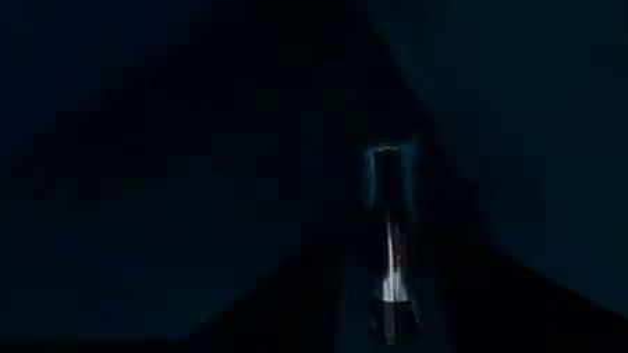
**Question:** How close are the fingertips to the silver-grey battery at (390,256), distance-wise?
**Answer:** That's about 0.6 centimetres.

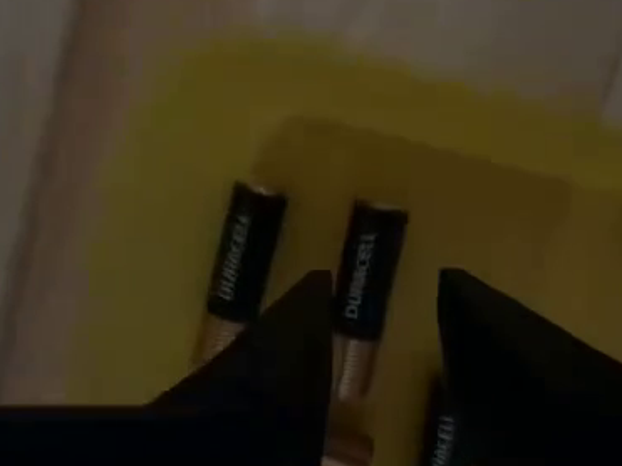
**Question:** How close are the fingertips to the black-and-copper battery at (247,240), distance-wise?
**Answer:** That's about 3.8 centimetres.

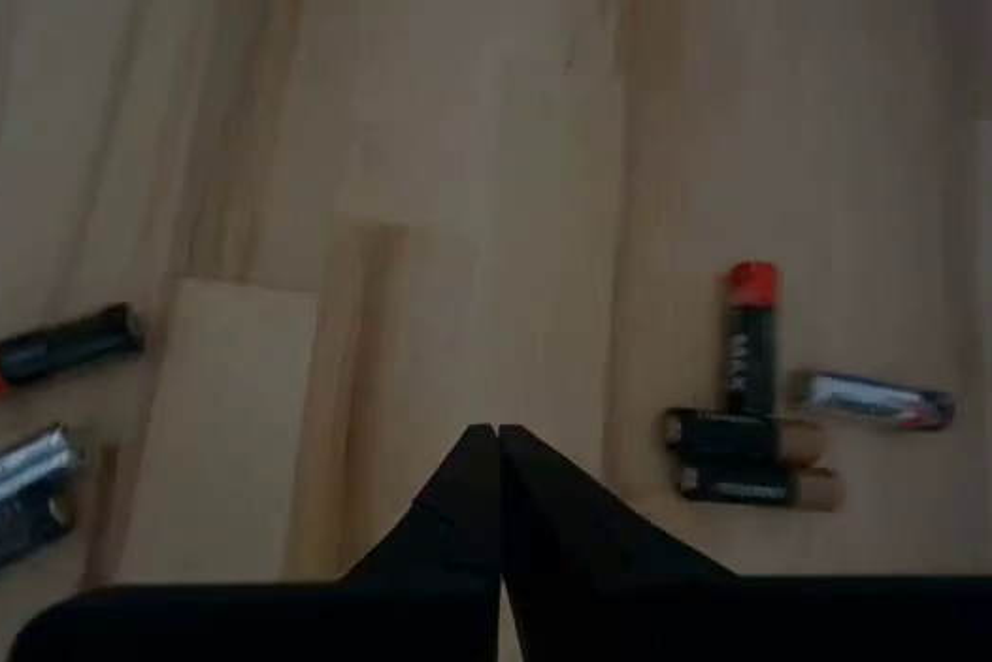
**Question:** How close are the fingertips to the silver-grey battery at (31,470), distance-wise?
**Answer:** That's about 13.4 centimetres.

